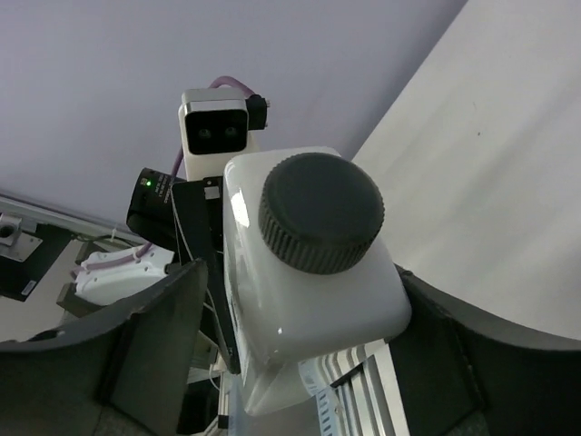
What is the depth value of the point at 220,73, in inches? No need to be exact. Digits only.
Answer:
24
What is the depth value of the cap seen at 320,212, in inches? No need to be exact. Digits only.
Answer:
4
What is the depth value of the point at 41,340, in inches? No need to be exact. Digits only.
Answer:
3
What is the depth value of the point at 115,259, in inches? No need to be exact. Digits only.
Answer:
18
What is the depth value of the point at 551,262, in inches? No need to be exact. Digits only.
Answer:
12
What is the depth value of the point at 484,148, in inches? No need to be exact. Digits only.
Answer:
16
